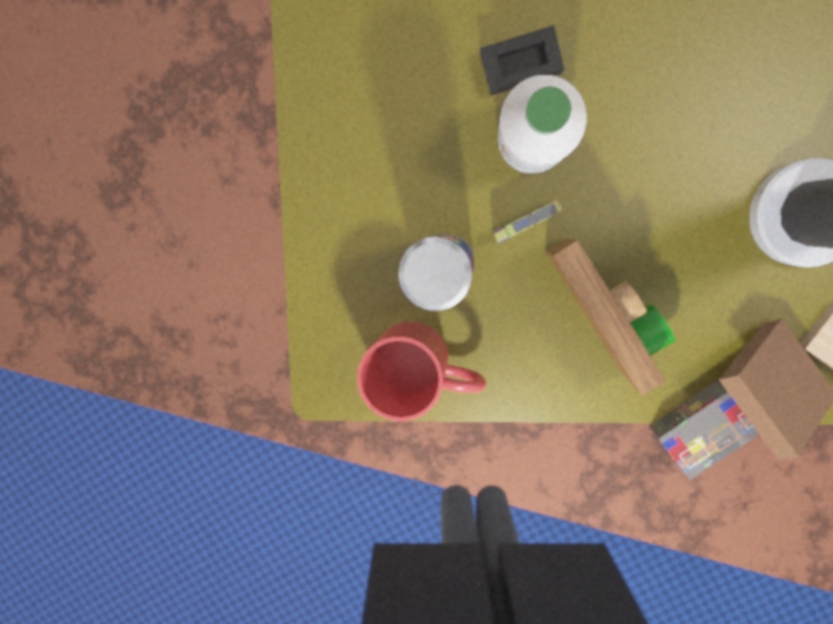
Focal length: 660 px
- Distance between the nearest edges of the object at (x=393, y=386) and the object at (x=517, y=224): 100 millimetres
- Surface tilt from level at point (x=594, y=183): 0 deg
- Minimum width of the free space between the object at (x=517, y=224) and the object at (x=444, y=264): 24 millimetres
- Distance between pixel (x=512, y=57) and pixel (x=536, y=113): 152 millimetres
